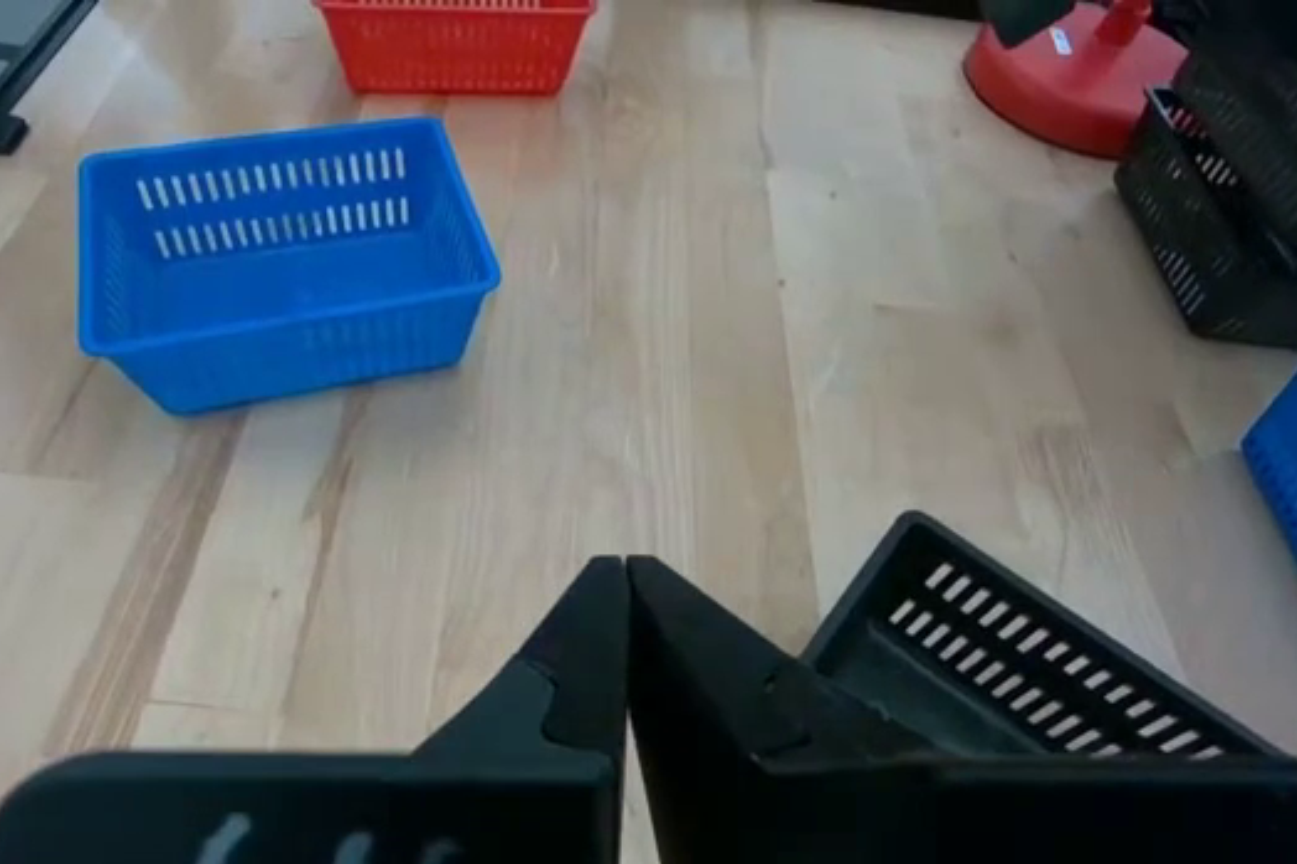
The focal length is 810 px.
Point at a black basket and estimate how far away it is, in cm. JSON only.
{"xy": [1251, 87], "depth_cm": 36.0}
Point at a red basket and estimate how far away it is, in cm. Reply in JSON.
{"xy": [417, 45], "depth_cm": 43.5}
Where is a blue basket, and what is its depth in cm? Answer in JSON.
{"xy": [288, 273], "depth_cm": 37.3}
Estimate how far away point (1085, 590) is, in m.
0.318
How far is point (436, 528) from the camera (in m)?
0.308
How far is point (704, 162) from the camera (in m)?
0.453
